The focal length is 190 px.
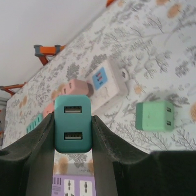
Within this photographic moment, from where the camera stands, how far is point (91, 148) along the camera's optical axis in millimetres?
83

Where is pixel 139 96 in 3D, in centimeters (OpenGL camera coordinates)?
(6.7, 0.3, -32.5)

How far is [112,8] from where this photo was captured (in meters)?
0.423

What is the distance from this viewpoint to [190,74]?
27.1cm

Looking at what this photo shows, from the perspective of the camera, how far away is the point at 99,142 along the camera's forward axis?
0.093 metres

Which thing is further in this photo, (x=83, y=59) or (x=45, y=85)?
(x=45, y=85)

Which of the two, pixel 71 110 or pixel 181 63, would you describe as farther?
pixel 181 63

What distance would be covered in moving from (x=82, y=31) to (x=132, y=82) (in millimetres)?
241

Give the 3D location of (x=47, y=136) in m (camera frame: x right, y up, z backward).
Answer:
(-0.026, -0.020, -0.099)

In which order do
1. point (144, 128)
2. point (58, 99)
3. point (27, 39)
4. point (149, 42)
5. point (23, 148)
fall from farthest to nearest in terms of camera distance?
point (27, 39)
point (149, 42)
point (144, 128)
point (58, 99)
point (23, 148)

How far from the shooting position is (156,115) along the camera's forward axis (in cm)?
26.6

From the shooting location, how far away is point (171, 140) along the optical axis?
0.271 m

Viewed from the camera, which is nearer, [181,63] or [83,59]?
[181,63]

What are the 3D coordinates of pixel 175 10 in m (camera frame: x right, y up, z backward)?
(0.120, 0.137, -0.307)

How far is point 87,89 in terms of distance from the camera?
0.352m

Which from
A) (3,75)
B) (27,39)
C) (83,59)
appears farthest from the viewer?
(3,75)

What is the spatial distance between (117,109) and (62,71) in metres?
0.243

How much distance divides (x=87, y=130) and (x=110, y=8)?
388 millimetres

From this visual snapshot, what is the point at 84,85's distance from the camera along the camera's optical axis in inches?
13.92

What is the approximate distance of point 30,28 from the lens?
513 millimetres

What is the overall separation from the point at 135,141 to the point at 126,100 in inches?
2.84

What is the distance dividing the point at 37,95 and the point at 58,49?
0.557ft

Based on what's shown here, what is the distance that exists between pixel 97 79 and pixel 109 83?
35 millimetres
